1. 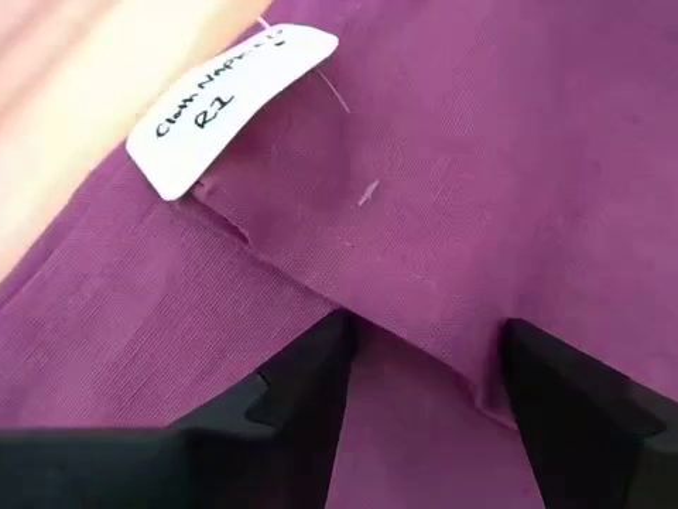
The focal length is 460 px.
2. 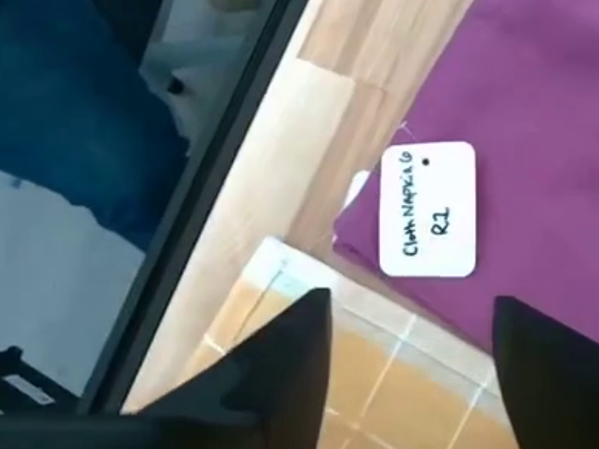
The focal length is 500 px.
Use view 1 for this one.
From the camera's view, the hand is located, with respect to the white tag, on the right.
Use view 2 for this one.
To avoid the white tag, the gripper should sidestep left.
